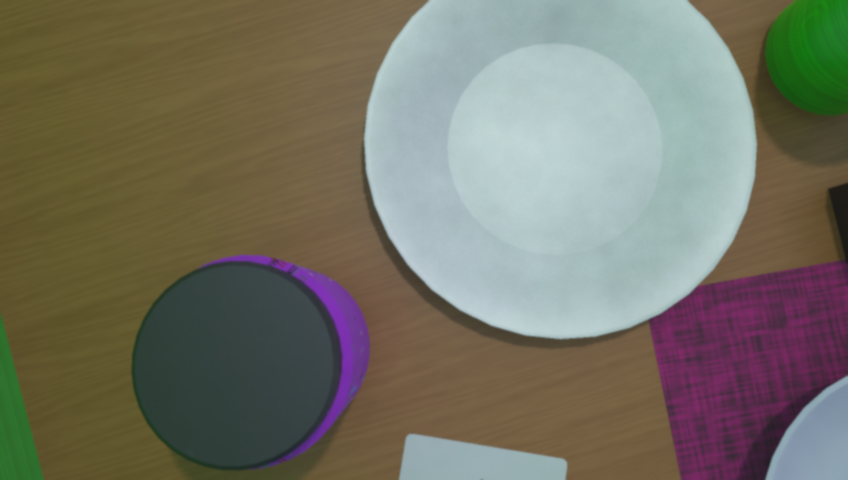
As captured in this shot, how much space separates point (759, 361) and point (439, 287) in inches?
6.94

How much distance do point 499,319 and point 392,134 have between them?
0.112 metres

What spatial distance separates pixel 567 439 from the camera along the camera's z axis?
0.391 meters

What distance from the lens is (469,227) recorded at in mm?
395

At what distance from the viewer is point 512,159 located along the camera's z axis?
401mm

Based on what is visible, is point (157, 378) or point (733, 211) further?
point (733, 211)

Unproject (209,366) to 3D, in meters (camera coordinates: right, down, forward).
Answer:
(-0.081, 0.048, 0.278)

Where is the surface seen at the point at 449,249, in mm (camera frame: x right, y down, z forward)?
(13, 5, 388)

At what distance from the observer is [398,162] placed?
39.0cm

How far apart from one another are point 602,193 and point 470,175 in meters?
0.072

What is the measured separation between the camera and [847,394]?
372mm

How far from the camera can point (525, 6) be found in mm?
401

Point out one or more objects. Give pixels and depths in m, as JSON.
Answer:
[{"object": "jar", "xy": [248, 361], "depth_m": 0.279}]

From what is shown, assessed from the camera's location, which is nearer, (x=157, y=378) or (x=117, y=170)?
(x=157, y=378)

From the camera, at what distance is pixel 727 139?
0.389 meters

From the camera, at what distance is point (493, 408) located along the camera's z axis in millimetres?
393

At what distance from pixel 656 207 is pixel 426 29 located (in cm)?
15.5
